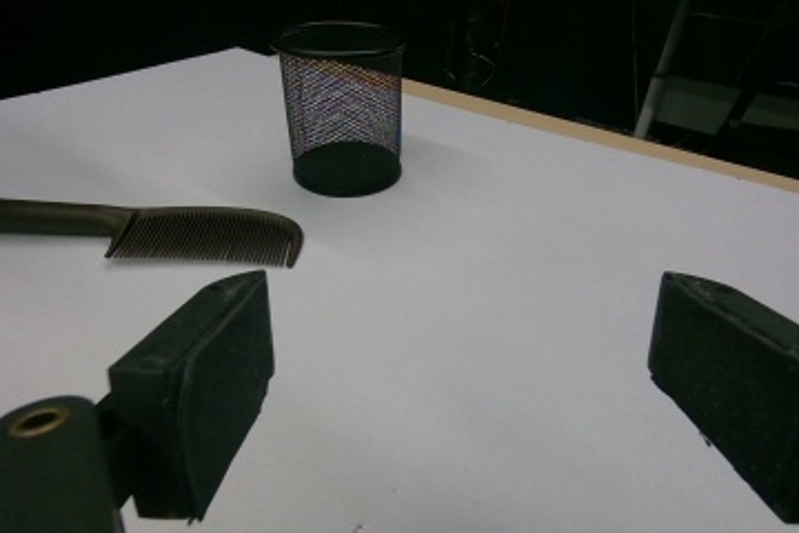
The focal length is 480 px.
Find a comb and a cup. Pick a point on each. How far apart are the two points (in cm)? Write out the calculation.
Comb: pixel (149, 229), depth ≈ 28.9 cm
Cup: pixel (345, 107), depth ≈ 30.5 cm
Offset in the image plane ≈ 13.9 cm
Depth offset = 30.5 − 28.9 = 1.6 cm
Straight-line distance = √(offset in the image plane² + depth offset²) = √(13.9² + 1.6²) = 14.0 cm
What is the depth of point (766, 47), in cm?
142.2
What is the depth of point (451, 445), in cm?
19.4
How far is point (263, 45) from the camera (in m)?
1.463
